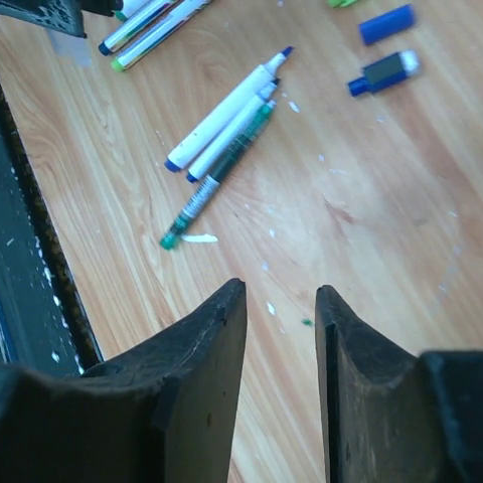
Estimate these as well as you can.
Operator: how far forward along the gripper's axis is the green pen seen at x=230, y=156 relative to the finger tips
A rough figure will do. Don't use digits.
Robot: one hundred thirty-five millimetres
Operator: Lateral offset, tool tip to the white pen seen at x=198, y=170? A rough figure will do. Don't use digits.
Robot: fifty-eight millimetres to the left
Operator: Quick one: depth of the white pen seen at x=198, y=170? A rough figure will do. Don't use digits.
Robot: two hundred eighty millimetres
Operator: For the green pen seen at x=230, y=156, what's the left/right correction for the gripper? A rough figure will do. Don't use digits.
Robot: thirty-six millimetres to the left
